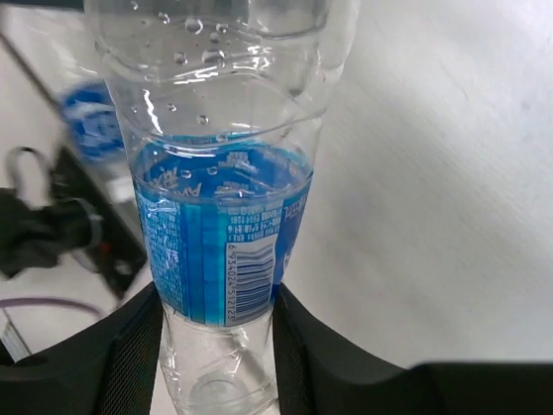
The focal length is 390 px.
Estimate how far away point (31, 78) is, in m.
0.510
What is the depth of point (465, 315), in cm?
27.1
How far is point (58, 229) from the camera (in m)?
0.437
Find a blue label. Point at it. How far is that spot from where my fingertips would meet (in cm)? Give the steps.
Where the fingertips would meet: at (219, 287), depth: about 14.9 cm
Blue label: at (89, 114), depth: about 36.8 cm
Ahead = object depth - fingertip depth = 36.8 - 14.9 = 21.9 cm
Right of the fingertips: about -13.3 cm
Down from the fingertips: about -14.0 cm
Distance = sqrt(ahead^2 + right^2 + down^2) = sqrt(21.9^2 + (-13.3)^2 + (-14.0)^2) = 29.2 cm
